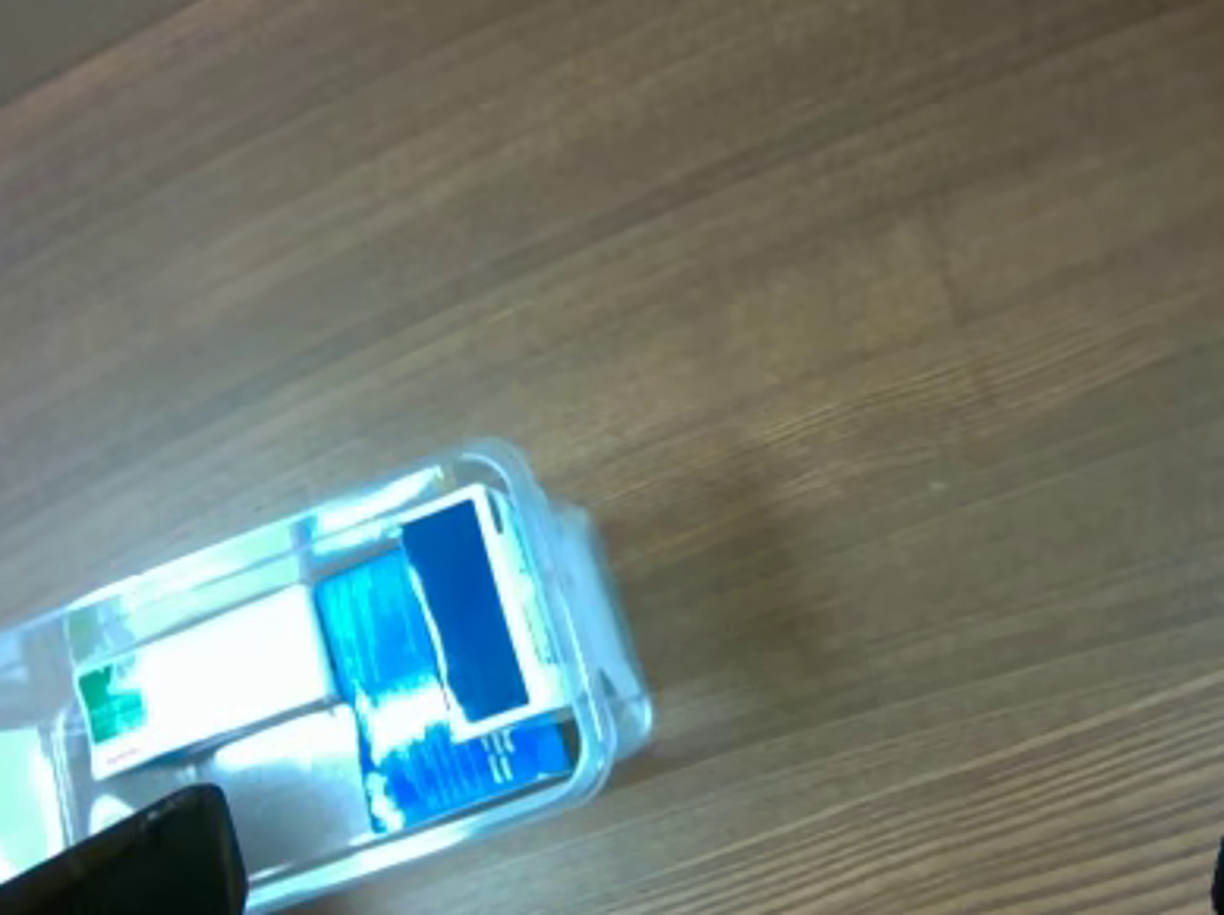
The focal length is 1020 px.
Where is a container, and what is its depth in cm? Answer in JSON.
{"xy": [369, 668], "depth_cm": 42.2}
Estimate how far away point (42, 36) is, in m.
0.537
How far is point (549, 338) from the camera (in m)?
0.472
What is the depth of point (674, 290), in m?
0.462
